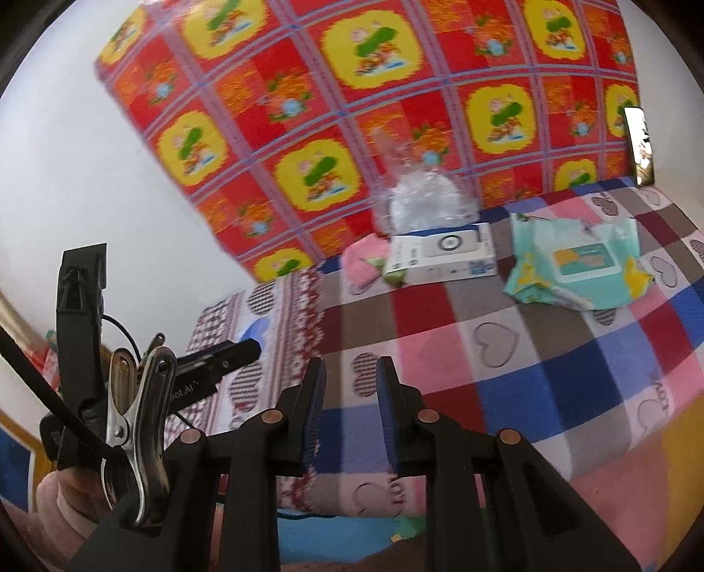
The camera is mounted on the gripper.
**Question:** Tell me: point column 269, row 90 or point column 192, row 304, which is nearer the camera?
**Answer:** point column 269, row 90

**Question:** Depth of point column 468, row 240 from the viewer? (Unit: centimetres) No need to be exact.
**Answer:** 33 centimetres

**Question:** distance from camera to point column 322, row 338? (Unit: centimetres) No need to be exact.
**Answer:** 37 centimetres

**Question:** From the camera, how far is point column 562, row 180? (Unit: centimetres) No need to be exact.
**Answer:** 34 centimetres

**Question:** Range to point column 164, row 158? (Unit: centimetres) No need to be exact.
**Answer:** 31 centimetres

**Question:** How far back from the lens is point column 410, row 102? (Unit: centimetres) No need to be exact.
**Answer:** 28 centimetres

